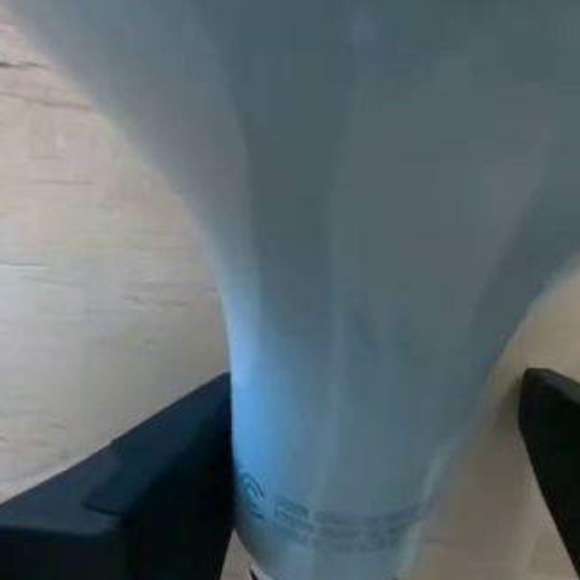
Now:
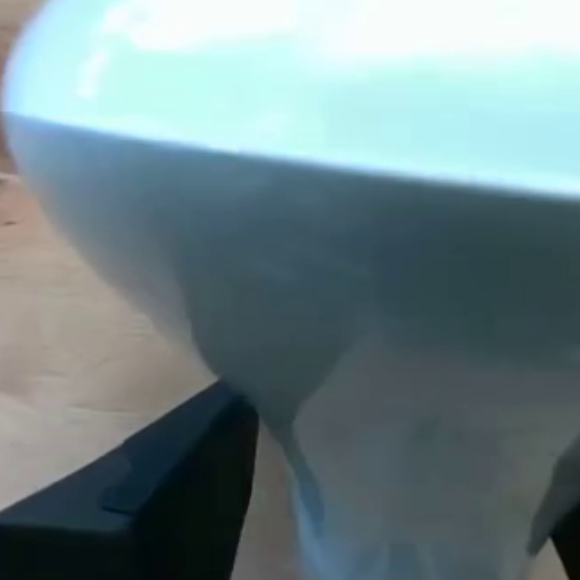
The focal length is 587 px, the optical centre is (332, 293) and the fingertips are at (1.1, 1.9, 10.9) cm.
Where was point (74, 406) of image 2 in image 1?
out of view
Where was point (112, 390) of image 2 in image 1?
[21, 243]
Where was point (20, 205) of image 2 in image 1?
out of view
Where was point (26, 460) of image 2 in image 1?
out of view
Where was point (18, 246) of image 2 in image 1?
out of view
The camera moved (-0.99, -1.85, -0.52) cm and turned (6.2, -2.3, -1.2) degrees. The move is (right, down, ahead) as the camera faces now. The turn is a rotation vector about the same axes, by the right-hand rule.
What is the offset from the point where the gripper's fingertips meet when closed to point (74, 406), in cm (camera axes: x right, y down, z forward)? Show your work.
Same point in image 1: out of view, so can't triangulate
Depth ≈ 12.0 cm
Right of the camera = (x − centre x) × depth / focal length = (74 − 332) × 12.0 / 587 = -5.3 cm
Down from the camera = (y − centre y) × depth / focal length = (406 − 293) × 12.0 / 587 = 2.3 cm
Offset = (right, down, depth) − fingertips = (-5.3, 2.3, 12.0) − (1.1, 1.9, 10.9) = (-6.4, 0.4, 1.1) cm
Between the fingers? no
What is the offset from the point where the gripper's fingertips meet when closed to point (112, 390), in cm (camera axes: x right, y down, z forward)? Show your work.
Same point in image 1: (21, 243)
Lens distortion: small
Without the rotation = (21, 243) rotated by (-6.2, 2.3, 1.2) degrees = (52, 301)
Parallax in y = 301 − 390 = -89 px
Pixels from centre = 301 − 293 = 8 px
Depth = (focal length × move down − pixels from centre × move ahead) / parallax = (587 × (-1.85) − 8 × (-0.52)) / (-89) = (-1085.95 − (-4.16)) / (-89) = -1081.79 / (-89) = 12.2 cm
Right of the camera = (x − centre x) × depth / focal length = (112 − 332) × 12.2 / 587 = -4.6 cm
Down from the camera = (y − centre y) × depth / focal length = (390 − 293) × 12.2 / 587 = 2.0 cm
Offset = (right, down, depth) − fingertips = (-4.6, 2.0, 12.2) − (1.1, 1.9, 10.9) = (-5.7, 0.1, 1.3) cm
Between the fingers? no
